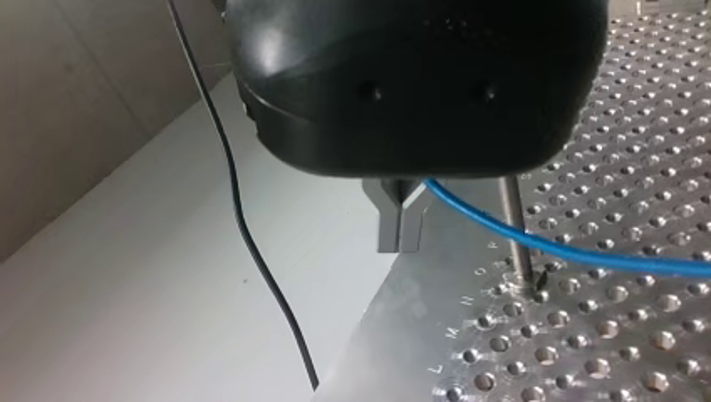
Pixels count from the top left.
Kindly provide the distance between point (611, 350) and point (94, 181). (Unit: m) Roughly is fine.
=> 2.50 meters
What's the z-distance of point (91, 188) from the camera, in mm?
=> 2320 millimeters
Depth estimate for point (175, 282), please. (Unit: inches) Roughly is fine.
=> 61 inches
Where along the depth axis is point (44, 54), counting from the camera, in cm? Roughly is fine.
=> 210 centimeters
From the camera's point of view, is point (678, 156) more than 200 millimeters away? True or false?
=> true
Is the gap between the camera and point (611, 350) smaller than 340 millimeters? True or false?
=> true
